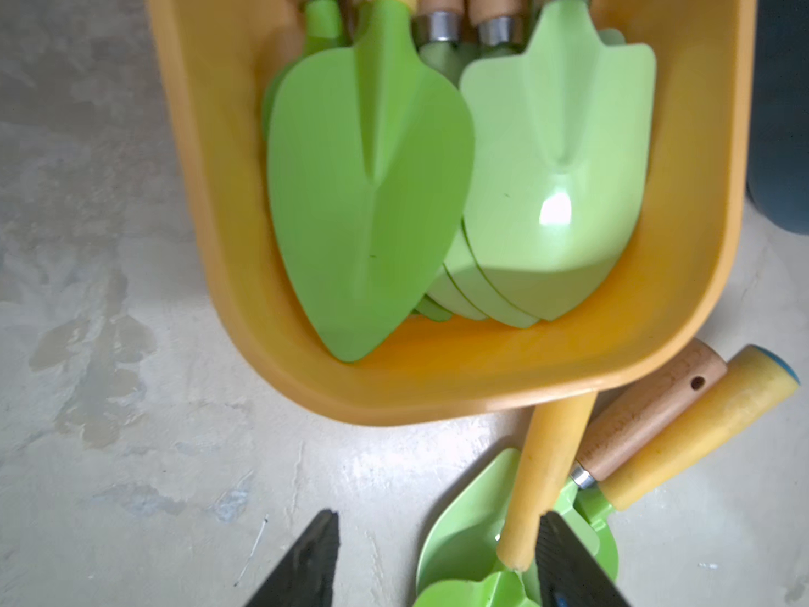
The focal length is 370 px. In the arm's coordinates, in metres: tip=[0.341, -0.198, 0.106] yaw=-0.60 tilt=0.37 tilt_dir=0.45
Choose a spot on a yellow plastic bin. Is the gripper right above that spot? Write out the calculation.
Yellow plastic bin: pixel (205, 171)
Going straight down, the gripper lands at: (415, 403)
Gap right in the image ~ -0.057 m
Gap up in the image ~ 0.086 m
Image right, in the arm's axes = (cos(yaw), sin(yaw)) = (cos(-0.60), sin(-0.60)) = (0.825, -0.565)
Image up, in the arm's axes = (-sin(yaw), cos(yaw)) = (0.565, 0.825)
Move = gap right * image right + gap up * image up = -0.057 * (0.825, -0.565) + 0.086 * (0.565, 0.825) = (0.002, 0.103) m
Goal = tip + move = (0.341, -0.198) + (0.002, 0.103) = (0.343, -0.095) m
Length of the move = sqrt(0.002**2 + 0.103**2) = 0.103 m
Lined up (within 0.02 m)? 0.103 >= 0.02, so no
